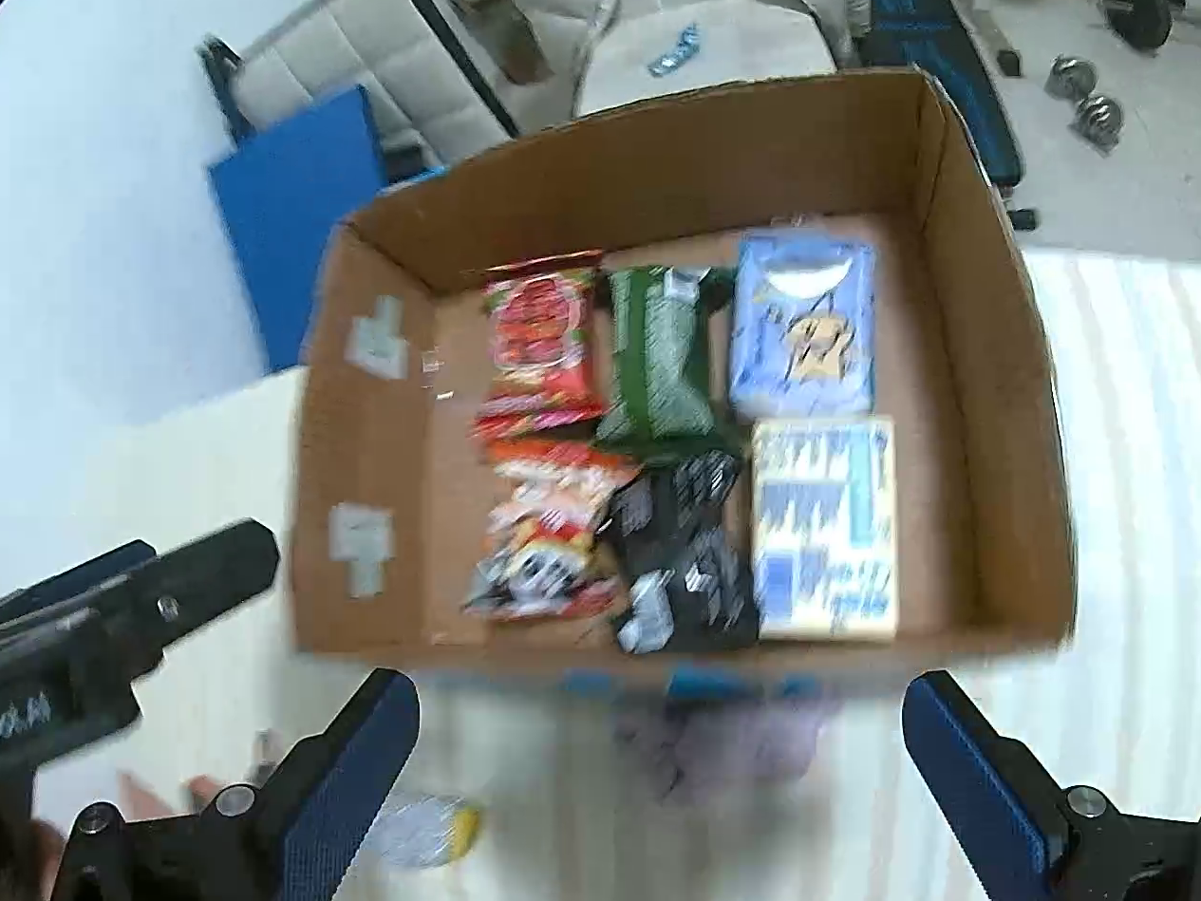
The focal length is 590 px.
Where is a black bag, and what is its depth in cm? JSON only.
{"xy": [692, 566], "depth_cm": 26.1}
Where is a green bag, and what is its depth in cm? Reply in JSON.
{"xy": [659, 366], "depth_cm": 28.3}
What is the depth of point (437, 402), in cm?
37.0
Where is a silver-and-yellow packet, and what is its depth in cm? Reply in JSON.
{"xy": [422, 827], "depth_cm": 30.2}
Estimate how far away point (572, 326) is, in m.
0.31
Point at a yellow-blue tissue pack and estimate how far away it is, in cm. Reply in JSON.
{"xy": [825, 528], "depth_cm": 24.0}
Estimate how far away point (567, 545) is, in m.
0.29
